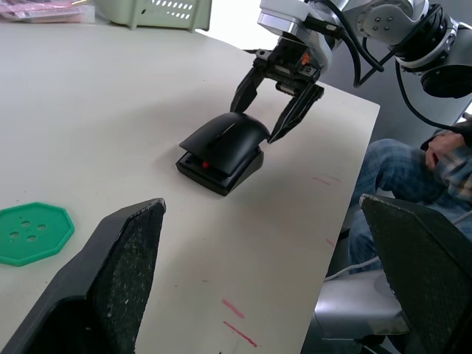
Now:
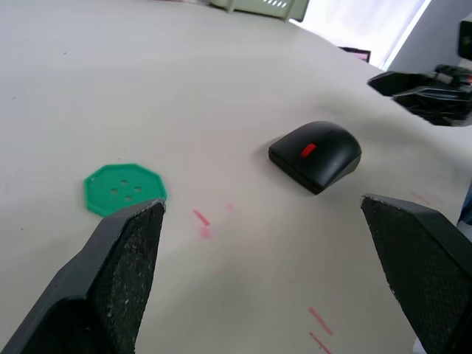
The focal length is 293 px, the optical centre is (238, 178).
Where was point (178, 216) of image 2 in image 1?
hidden
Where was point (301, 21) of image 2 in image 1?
[207, 29]
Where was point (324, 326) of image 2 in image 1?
[237, 312]
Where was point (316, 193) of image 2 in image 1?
[225, 195]
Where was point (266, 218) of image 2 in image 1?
[178, 228]
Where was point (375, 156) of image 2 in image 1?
[280, 150]
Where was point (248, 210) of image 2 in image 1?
hidden
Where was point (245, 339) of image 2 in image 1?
[163, 343]
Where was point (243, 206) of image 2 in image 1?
hidden
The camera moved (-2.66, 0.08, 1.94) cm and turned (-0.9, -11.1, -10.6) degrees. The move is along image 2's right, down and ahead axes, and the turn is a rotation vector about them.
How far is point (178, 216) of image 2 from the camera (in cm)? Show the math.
Match in image 1: hidden, so can't triangulate
Estimated depth ≈ 17.7 cm
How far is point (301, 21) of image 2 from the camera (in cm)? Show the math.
Match in image 1: (207, 29)
Lens distortion: small
Corrected for the turn = (207, 29) rotated by (0.9, 11.1, 10.6) degrees = (292, 24)
Shift in x = 292 - 301 = -9 px, too small to triangulate
Estimated depth ≈ 84.1 cm
